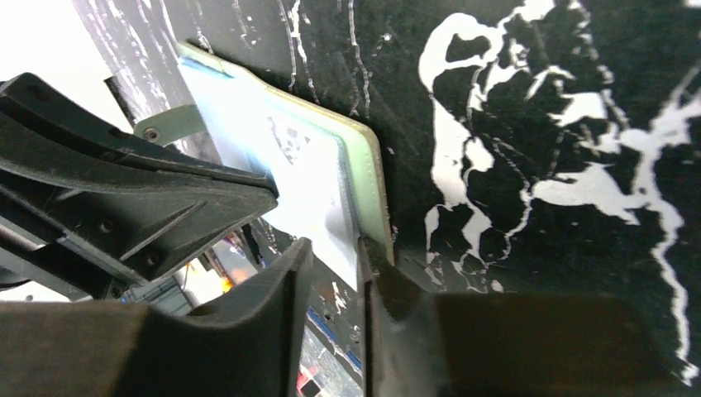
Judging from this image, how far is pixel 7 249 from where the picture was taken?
0.145 meters

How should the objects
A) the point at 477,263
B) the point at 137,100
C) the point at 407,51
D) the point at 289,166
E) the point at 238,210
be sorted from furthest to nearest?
the point at 137,100 → the point at 238,210 → the point at 289,166 → the point at 477,263 → the point at 407,51

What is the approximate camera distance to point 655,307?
7.1 cm

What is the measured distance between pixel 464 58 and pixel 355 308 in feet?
0.582

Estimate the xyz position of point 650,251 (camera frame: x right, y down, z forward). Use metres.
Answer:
(0.056, 0.009, 0.066)

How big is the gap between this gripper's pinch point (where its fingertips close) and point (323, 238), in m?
0.022

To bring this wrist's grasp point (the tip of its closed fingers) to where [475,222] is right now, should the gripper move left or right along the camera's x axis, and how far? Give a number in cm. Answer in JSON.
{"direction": "right", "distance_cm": 4.2}

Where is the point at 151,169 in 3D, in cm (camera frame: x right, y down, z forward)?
(-9.6, -1.6, 17.1)

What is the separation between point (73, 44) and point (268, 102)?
1.745 ft

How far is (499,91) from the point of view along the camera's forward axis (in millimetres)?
72

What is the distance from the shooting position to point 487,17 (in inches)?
2.60

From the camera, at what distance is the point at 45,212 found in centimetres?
14.5

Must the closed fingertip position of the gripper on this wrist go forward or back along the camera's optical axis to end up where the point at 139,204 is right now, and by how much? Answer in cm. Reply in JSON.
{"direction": "forward", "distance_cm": 2.0}

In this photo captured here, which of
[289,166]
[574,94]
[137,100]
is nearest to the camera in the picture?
[574,94]

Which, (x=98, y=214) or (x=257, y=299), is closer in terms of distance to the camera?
(x=257, y=299)

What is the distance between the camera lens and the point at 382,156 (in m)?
0.115

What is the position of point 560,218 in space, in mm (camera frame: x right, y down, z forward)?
(45, 4, 77)

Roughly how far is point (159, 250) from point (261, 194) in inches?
2.52

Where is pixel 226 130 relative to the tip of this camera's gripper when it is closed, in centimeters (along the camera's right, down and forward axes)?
(-6.1, -5.7, 4.7)

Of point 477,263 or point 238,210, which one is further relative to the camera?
point 238,210

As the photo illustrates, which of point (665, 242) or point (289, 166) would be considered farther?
point (289, 166)

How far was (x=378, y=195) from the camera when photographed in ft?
0.397

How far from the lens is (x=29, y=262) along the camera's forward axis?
0.151 meters

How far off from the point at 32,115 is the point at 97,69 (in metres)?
0.484

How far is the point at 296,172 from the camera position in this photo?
0.501 feet

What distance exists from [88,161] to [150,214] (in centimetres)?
3.6

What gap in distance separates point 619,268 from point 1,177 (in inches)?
7.87
